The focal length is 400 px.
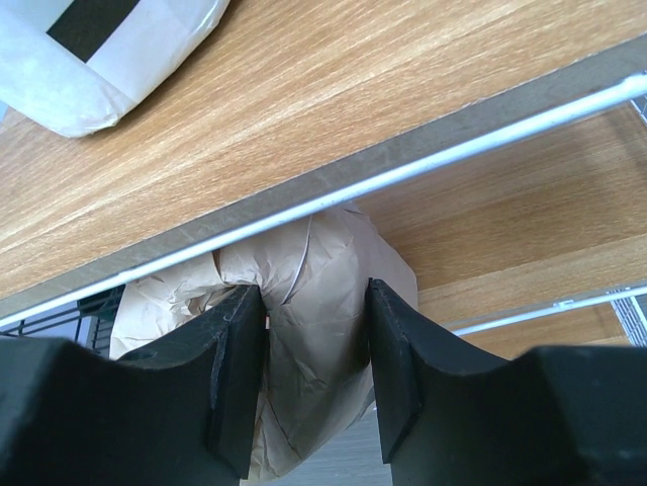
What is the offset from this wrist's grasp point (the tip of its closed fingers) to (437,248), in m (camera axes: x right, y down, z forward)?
(0.071, -0.014, 0.090)

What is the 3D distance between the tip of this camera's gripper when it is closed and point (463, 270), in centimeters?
11.3

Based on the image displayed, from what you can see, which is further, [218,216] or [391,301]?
[391,301]

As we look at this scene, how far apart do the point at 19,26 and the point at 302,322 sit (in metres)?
0.105

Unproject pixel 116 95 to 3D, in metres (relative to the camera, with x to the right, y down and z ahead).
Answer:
(-0.062, -0.044, 0.117)

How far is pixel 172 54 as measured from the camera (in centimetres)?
11.8

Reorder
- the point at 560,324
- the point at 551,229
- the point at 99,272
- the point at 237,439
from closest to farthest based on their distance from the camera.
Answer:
the point at 237,439, the point at 99,272, the point at 551,229, the point at 560,324

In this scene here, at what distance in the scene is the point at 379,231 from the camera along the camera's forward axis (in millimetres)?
263

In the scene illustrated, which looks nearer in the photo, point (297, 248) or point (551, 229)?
point (297, 248)

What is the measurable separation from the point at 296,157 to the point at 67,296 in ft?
0.293

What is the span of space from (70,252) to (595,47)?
13.5 cm

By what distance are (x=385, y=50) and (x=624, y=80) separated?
0.047m

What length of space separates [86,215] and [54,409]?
101mm

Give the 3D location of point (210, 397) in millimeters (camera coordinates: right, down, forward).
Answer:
(-19, 26, 66)

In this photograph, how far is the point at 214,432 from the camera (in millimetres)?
69

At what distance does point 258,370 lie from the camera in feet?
0.358

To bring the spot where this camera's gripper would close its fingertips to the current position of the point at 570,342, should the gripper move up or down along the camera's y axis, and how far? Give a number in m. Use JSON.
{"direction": "down", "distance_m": 0.083}

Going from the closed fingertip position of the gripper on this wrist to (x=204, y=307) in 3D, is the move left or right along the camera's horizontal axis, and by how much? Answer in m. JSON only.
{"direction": "left", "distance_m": 0.038}

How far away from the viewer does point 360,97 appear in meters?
0.088

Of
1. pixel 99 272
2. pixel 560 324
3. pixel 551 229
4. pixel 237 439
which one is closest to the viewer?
pixel 237 439

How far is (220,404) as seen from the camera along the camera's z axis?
0.232 ft

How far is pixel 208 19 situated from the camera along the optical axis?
0.120m

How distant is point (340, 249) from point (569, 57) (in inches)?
2.93

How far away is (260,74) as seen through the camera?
0.355ft

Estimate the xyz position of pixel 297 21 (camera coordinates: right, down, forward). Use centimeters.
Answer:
(-0.8, -6.2, 11.1)

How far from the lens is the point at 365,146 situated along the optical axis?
0.267 feet

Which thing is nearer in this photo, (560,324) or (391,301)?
(391,301)
